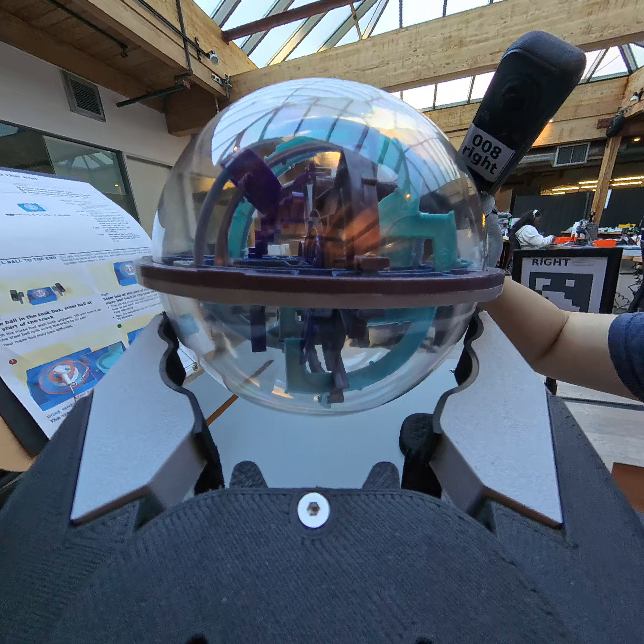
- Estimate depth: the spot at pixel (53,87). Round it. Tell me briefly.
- Roughly 323 cm from the viewpoint.
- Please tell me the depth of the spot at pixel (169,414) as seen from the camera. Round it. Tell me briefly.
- Roughly 7 cm from the viewpoint.
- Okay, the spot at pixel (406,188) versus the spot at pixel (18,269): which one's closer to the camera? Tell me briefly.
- The spot at pixel (406,188).
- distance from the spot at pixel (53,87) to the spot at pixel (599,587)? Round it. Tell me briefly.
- approx 538 cm
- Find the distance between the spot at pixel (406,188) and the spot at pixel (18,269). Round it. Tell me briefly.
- Roughly 51 cm.
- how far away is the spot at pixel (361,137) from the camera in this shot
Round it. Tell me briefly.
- That's 9 cm.
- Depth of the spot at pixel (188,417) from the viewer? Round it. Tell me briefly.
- Looks like 7 cm.
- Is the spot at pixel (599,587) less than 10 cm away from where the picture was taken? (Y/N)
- Y
